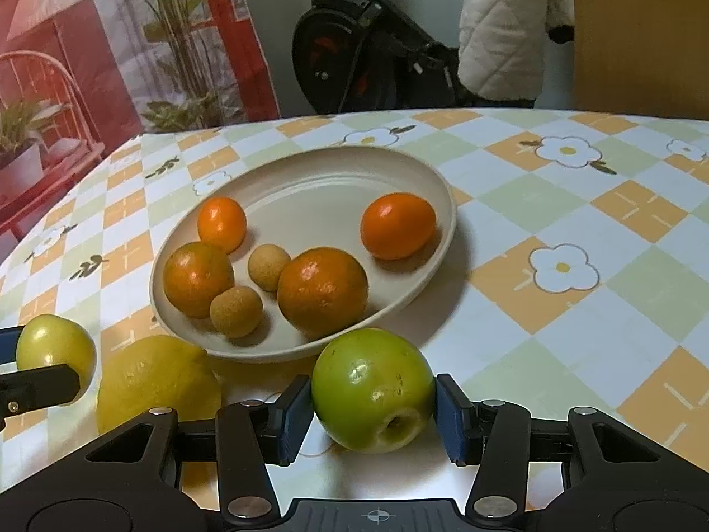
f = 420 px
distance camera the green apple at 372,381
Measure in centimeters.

Approximately 12.7 centimeters.

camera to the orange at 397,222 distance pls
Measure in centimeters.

Approximately 22.4 centimeters.

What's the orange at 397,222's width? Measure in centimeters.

Approximately 4.2 centimeters.

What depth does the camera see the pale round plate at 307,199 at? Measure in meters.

Approximately 0.306 meters.

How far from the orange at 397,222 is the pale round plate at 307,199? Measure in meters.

Approximately 0.108 meters.

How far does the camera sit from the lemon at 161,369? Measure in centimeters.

Approximately 15.9 centimeters.

